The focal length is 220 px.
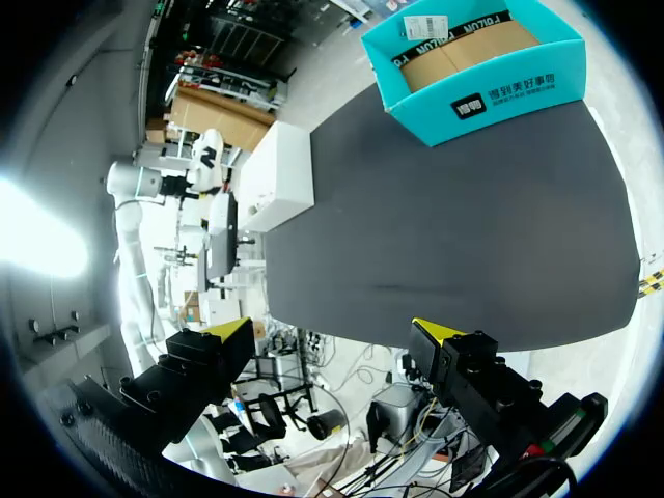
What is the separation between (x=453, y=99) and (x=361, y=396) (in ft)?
6.095

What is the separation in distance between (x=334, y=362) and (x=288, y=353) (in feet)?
1.594

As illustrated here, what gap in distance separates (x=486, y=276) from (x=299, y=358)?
204.2cm

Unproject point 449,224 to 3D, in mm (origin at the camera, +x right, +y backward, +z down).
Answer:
(217, -369, -37)

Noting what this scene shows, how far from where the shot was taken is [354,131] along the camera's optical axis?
1.886 ft

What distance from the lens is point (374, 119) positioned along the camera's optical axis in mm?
519

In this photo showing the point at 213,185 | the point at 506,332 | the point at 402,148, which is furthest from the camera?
the point at 213,185

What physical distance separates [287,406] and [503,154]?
2739mm

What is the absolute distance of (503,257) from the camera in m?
0.286

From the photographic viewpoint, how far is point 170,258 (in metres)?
1.402

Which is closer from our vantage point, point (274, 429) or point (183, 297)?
point (274, 429)

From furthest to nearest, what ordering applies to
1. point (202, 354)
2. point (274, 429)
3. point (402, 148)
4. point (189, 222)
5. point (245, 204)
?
point (189, 222)
point (274, 429)
point (245, 204)
point (402, 148)
point (202, 354)

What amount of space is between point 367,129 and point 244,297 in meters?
3.627

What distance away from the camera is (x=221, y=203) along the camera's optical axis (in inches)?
67.18

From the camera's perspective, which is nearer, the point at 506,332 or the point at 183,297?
the point at 506,332

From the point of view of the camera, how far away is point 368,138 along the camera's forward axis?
0.532 meters

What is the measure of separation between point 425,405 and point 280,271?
1.055 m

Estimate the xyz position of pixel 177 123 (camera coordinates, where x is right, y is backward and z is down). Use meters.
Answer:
(-2.673, -2.640, -2.068)

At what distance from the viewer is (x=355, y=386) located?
58.64 inches

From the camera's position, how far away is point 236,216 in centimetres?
173.3

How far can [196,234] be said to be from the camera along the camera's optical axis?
12.122 ft

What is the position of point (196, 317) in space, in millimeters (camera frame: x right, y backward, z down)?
(-2629, -3458, 1412)

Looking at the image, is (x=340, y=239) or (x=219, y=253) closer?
(x=340, y=239)
